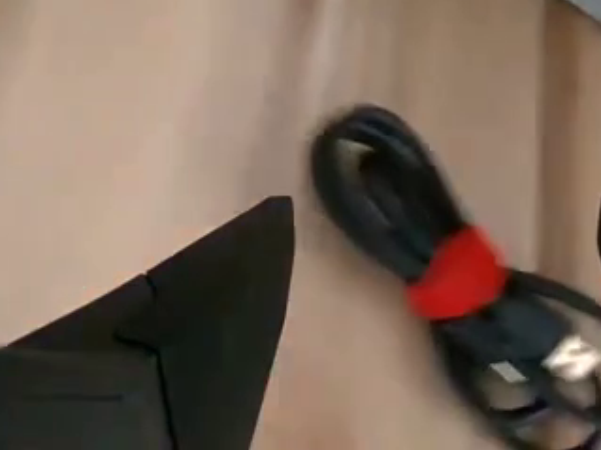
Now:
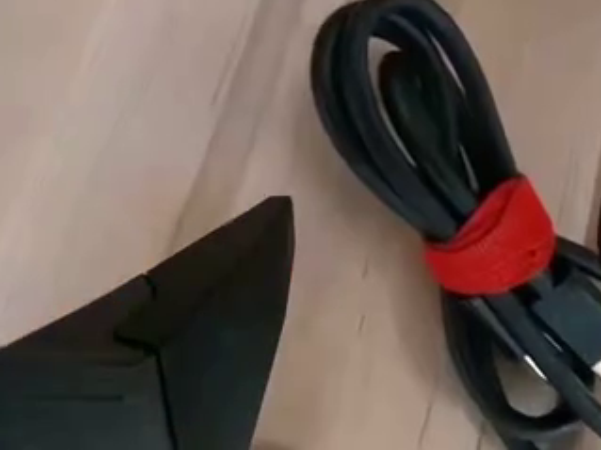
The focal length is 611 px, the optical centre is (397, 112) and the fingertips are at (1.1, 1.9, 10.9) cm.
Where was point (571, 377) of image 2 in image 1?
[531, 372]
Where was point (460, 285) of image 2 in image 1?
[434, 313]
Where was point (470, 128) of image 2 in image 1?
[429, 198]
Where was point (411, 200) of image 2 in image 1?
[391, 255]
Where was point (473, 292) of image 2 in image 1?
[444, 317]
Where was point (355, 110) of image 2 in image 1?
[344, 196]
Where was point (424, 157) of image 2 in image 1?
[398, 222]
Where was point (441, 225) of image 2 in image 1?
[416, 270]
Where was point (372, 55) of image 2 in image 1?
[352, 155]
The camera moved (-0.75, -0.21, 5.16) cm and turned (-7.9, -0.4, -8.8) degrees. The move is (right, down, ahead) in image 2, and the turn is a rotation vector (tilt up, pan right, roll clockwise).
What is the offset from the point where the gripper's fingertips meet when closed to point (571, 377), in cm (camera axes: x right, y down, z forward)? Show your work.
Match in image 1: (531, 372)
Lens distortion: small
Corrected for the turn = (531, 372) rotated by (7.9, 0.4, 8.8) degrees = (496, 295)
Disparity in y = 295 − 377 = -82 px
Pixels from centre = 295 − 112 = 183 px
Depth = (focal length × move down − pixels from centre × move ahead) ÷ disparity = (611 × (-0.21) − 183 × 5.16) ÷ (-82) = (-128.31 − 944.28) ÷ (-82) = -1072.59 ÷ (-82) = 13.1 cm
Right of the camera = (x − centre x) × depth ÷ focal length = (571 − 397) × 13.1 ÷ 611 = 3.7 cm
Down from the camera = (y − centre y) × depth ÷ focal length = (377 − 112) × 13.1 ÷ 611 = 5.7 cm
Offset = (right, down, depth) − fingertips = (3.7, 5.7, 13.1) − (1.1, 1.9, 10.9) = (2.6, 3.8, 2.2) cm
If I closed now, would that point be between the fingertips? no
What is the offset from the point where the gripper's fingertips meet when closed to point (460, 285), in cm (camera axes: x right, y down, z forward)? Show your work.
Match in image 1: (434, 313)
Lens distortion: small
Corrected for the turn = (434, 313) rotated by (7.9, 0.4, 8.8) degrees = (413, 227)
Disparity in y = 227 − 285 = -58 px
Pixels from centre = 227 − 112 = 115 px
Depth = (focal length × move down − pixels from centre × move ahead) ÷ disparity = (611 × (-0.21) − 115 × 5.16) ÷ (-58) = (-128.31 − 593.4) ÷ (-58) = -721.71 ÷ (-58) = 12.4 cm
Right of the camera = (x − centre x) × depth ÷ focal length = (460 − 397) × 12.4 ÷ 611 = 1.3 cm
Down from the camera = (y − centre y) × depth ÷ focal length = (285 − 112) × 12.4 ÷ 611 = 3.5 cm
Offset = (right, down, depth) − fingertips = (1.3, 3.5, 12.4) − (1.1, 1.9, 10.9) = (0.2, 1.6, 1.5) cm
If I closed now, would that point be between the fingertips? no
